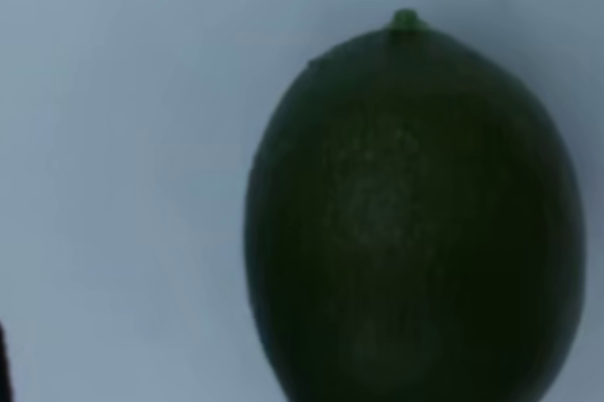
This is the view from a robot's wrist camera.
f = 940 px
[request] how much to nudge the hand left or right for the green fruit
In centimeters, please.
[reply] 0.9 cm right
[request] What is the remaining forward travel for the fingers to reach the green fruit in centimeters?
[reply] about 2.1 cm
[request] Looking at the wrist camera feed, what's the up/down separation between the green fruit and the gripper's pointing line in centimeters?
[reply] 0.8 cm up
